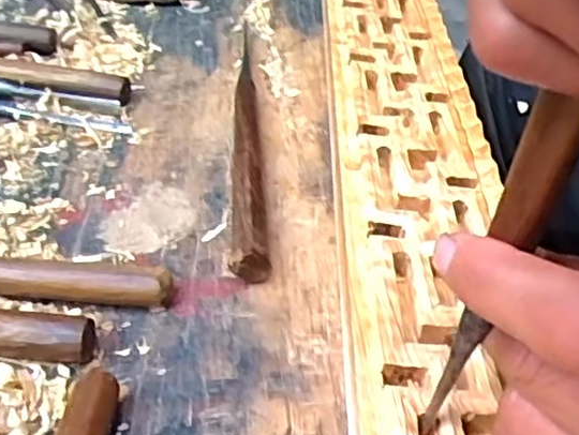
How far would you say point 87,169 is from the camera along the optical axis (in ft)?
1.26

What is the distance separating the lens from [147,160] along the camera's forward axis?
393 mm

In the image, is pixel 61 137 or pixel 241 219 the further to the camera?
pixel 61 137

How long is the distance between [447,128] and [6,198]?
237mm

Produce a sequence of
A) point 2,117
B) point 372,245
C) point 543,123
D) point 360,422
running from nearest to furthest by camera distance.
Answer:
1. point 543,123
2. point 360,422
3. point 372,245
4. point 2,117

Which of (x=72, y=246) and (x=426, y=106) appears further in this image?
(x=426, y=106)

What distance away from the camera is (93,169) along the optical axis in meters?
0.39

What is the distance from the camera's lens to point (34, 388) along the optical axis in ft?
0.91

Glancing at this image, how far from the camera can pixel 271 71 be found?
1.569 ft

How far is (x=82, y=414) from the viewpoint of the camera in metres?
0.25

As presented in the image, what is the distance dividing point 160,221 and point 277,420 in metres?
0.13

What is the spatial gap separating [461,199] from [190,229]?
134 millimetres

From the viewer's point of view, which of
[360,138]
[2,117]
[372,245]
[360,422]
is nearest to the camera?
[360,422]

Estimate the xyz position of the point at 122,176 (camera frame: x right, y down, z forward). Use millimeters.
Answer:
(-90, -22, 382)

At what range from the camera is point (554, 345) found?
16.3 cm

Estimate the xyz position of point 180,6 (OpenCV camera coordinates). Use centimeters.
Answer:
(-8.4, -16.2, 54.2)

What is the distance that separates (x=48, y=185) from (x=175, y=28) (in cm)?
20.2

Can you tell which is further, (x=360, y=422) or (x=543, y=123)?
(x=360, y=422)

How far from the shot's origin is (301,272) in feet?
1.10

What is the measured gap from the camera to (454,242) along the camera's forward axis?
0.628 feet

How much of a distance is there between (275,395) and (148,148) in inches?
7.13

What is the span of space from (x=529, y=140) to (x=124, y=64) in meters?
0.35

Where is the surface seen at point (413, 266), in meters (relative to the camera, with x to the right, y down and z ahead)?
(0.053, 0.021, 0.301)
